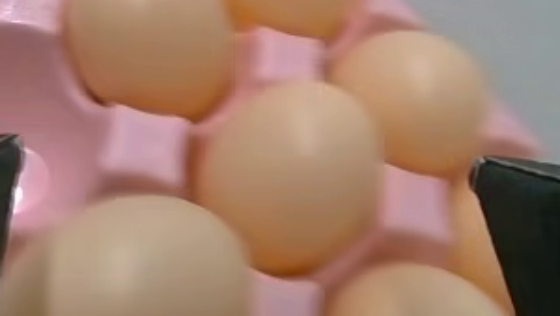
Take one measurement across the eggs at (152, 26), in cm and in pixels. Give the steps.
Actual size ≈ 4.2 cm
Endpoints: (63, 13), (236, 40)
Apparent size = √((236 - 63)² + (40 - 13)²) = 175 px
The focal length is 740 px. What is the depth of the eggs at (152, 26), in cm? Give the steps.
Distance from the camera = focal length × actual size / apparent size = 740 × 4.2 / 175 = 17.8 cm
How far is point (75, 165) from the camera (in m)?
0.166
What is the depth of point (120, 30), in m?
0.166
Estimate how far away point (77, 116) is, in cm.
17.0
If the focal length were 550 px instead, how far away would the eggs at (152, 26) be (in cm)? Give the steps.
Distance from the camera = focal length × actual size / apparent size = 550 × 4.2 / 175 = 13.2 cm
